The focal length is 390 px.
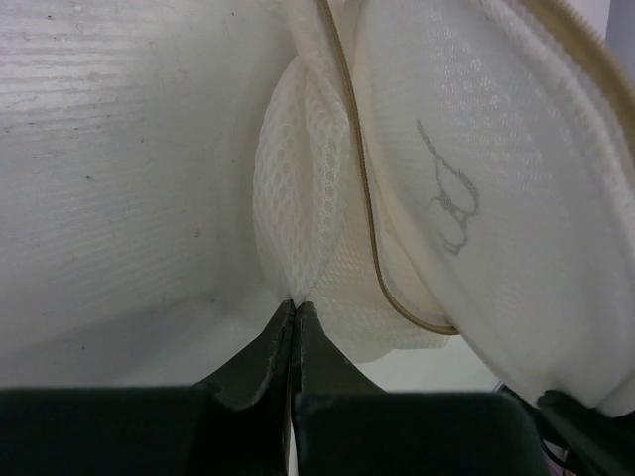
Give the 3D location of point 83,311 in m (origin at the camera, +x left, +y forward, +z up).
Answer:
(0.082, 0.131, -0.024)

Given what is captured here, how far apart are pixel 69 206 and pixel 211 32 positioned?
0.08m

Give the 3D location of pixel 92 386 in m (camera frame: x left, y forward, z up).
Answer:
(0.083, 0.137, -0.052)

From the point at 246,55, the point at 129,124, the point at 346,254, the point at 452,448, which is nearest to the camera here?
the point at 452,448

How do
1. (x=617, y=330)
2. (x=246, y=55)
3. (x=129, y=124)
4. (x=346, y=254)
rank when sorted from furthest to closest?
(x=346, y=254) > (x=246, y=55) > (x=129, y=124) > (x=617, y=330)

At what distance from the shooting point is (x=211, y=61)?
145 mm

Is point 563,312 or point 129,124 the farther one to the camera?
point 129,124

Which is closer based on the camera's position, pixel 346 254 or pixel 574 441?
pixel 574 441

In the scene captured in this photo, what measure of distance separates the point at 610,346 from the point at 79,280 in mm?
159

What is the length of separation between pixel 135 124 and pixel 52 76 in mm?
26

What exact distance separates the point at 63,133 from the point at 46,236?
0.03m

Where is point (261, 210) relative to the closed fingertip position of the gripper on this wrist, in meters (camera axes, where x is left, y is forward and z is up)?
(0.016, 0.001, 0.036)

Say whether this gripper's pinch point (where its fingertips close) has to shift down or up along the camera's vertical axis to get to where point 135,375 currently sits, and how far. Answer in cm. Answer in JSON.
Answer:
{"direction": "down", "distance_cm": 2.7}

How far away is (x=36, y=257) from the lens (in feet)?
0.39

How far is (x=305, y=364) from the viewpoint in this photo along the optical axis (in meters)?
0.09

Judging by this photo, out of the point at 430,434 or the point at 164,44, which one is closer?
the point at 430,434

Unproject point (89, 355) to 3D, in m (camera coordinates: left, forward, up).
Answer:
(0.082, 0.135, -0.040)

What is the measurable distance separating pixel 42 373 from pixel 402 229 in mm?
145

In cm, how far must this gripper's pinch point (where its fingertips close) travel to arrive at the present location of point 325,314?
3.0

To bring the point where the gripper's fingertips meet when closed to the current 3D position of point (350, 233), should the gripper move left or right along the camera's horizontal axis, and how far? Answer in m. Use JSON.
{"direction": "right", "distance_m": 0.020}

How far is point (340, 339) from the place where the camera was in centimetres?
18.3

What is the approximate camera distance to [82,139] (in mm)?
121

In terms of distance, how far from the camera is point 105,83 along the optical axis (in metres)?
0.12

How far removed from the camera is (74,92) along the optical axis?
11.8 centimetres

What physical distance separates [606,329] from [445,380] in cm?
27.0

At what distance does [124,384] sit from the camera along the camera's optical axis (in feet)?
0.48

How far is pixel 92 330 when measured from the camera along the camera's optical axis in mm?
134
